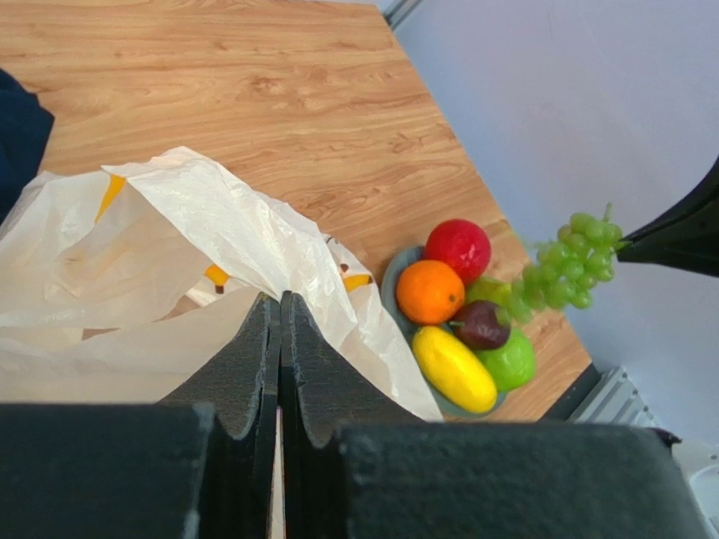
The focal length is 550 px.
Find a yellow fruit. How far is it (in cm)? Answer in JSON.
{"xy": [451, 367], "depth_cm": 58.8}
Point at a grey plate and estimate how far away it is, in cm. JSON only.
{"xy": [409, 255], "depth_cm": 69.8}
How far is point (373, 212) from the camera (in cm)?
73.3
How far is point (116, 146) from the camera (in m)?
0.56
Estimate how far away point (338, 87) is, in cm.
81.2
